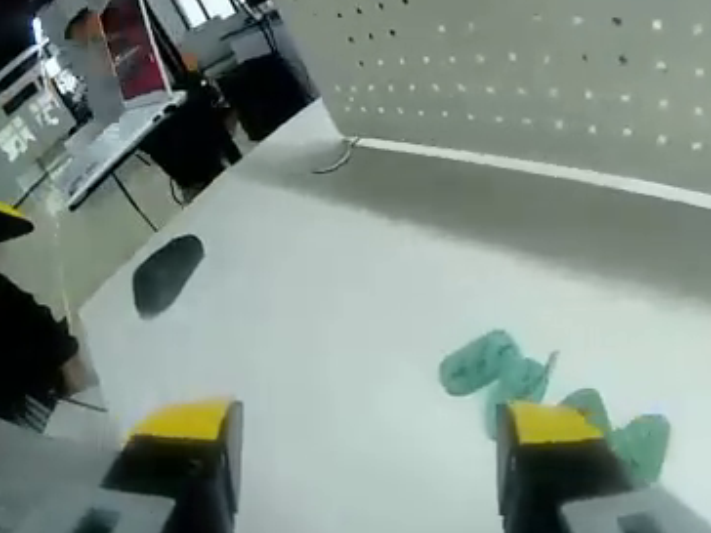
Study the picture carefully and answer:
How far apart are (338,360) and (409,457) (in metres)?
0.084

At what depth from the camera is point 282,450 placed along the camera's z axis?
0.230 m

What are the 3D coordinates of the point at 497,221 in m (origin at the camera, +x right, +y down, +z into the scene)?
(0.103, -0.031, 0.286)

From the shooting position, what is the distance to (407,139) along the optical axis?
1.254ft

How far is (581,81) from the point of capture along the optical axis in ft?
0.704

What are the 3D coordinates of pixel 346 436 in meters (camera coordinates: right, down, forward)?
(-0.005, 0.097, 0.221)

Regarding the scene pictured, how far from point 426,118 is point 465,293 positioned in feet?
0.557

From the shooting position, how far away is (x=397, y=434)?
0.692 ft

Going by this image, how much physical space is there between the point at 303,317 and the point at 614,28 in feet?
0.924

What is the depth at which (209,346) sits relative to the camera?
0.318 m

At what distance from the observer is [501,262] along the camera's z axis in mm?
261

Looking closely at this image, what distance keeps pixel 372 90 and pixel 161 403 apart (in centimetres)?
33.2

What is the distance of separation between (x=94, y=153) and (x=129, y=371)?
526 millimetres

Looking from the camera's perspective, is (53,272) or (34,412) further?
(53,272)

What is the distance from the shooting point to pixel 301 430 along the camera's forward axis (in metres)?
0.235

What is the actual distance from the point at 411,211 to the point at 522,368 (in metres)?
0.170

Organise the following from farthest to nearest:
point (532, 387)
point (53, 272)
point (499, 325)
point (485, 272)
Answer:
point (53, 272) → point (485, 272) → point (499, 325) → point (532, 387)

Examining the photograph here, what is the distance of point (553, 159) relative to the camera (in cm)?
27.9

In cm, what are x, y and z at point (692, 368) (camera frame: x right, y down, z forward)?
(17.0, 6.0, 15.5)

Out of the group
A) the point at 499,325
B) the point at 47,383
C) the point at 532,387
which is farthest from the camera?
the point at 47,383

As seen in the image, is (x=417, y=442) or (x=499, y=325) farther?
(x=499, y=325)

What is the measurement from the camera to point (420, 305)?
0.873ft

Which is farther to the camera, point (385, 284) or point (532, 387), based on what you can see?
point (385, 284)
